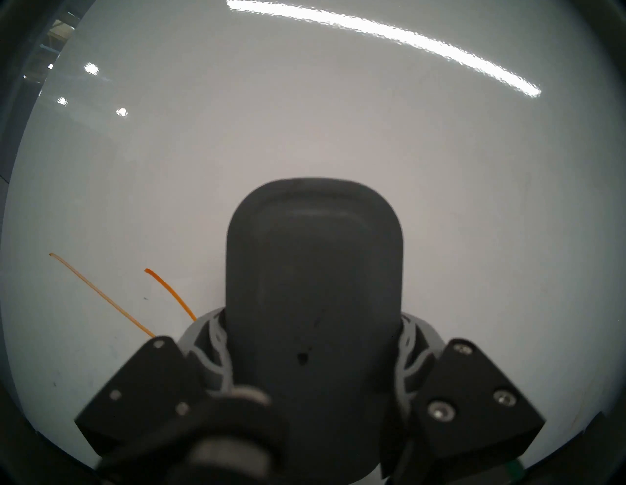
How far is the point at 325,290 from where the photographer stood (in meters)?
0.09

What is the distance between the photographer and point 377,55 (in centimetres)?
19.4

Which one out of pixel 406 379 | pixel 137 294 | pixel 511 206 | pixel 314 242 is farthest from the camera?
pixel 137 294

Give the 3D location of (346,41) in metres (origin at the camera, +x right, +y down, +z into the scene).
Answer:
(0.034, -0.179, 0.195)

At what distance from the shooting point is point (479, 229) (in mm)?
194

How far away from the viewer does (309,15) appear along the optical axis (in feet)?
0.64

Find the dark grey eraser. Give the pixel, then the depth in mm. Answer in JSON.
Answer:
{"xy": [313, 271], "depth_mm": 91}

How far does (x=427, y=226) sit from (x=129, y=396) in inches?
8.44

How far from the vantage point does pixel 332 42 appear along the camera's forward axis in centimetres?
19.5

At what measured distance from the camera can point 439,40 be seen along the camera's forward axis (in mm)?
191

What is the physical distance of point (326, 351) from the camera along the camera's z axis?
0.09 metres

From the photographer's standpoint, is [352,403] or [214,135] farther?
[214,135]

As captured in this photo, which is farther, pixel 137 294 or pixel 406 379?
pixel 137 294

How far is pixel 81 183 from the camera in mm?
209

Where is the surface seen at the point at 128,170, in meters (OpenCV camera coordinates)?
(-0.172, -0.063, 0.205)

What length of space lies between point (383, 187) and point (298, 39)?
15.7cm

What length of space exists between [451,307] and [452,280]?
0.083 feet

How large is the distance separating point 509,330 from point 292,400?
0.23m
